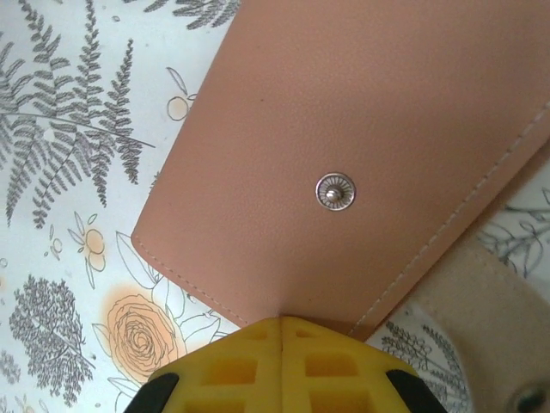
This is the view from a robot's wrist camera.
Q1. How distant is the surface at (475, 317) from the closed tan leather card holder @ (378, 146)?
A1. Around 1.9 inches.

Q2. How distant is the surface at (443, 119) from the surface at (377, 165)?
A2. Around 0.6 inches.

Q3. How distant is the surface at (64, 40) from the surface at (84, 92)?
A3. Around 0.9 inches.

